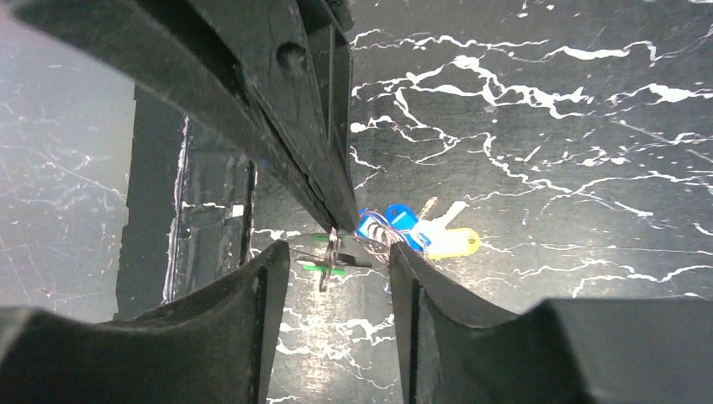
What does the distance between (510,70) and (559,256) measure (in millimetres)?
160

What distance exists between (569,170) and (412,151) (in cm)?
12.8

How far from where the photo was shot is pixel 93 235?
1.132ft

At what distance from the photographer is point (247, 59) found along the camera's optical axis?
0.304 feet

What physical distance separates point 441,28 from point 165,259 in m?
0.33

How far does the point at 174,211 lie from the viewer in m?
0.34

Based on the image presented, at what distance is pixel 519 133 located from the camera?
0.30m

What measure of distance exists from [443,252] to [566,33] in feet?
0.70

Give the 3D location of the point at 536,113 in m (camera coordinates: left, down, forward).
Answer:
(-0.149, -0.077, 0.303)

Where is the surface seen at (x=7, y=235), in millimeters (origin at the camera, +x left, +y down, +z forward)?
(347, 29, 359)

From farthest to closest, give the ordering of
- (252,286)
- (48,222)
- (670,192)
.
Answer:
(48,222) → (670,192) → (252,286)

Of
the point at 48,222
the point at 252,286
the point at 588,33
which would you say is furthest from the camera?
the point at 48,222

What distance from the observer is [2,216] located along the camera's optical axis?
0.36 meters

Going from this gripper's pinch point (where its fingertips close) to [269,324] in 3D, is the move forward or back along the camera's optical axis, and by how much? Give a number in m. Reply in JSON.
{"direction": "back", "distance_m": 0.037}

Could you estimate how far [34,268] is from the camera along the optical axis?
0.35 m

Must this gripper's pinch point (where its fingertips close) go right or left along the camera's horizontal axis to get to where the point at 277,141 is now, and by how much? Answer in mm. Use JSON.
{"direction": "left", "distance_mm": 18}

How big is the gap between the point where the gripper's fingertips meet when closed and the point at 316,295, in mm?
173

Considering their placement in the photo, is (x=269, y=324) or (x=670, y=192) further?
(x=670, y=192)

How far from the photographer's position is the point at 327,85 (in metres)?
0.13

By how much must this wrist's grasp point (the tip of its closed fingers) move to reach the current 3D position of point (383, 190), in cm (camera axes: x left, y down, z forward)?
(-3.1, -3.1, 16.3)

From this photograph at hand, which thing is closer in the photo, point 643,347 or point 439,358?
point 643,347

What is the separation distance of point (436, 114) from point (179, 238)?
257mm

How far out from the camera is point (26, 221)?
358 mm

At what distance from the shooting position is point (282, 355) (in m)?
0.31

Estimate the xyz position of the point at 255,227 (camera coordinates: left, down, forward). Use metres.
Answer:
(0.091, 0.019, 0.325)

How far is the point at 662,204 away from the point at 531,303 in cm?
12.7

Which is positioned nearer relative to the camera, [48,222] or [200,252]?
[200,252]
